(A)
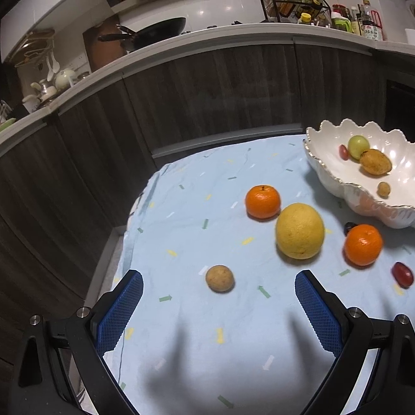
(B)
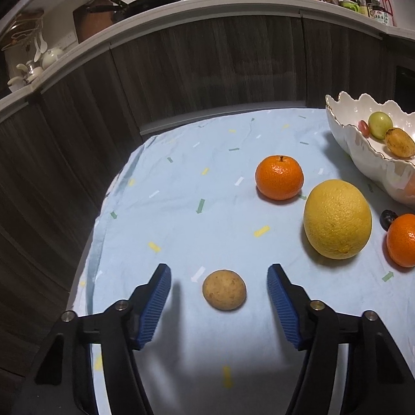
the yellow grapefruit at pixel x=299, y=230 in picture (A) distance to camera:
6.8 inches
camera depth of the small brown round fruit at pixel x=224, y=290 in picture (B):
4.4 inches
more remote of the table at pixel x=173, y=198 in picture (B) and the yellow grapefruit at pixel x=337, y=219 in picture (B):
the table
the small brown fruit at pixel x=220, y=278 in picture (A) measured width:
1.1 inches
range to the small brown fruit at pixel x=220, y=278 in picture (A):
7.1 inches
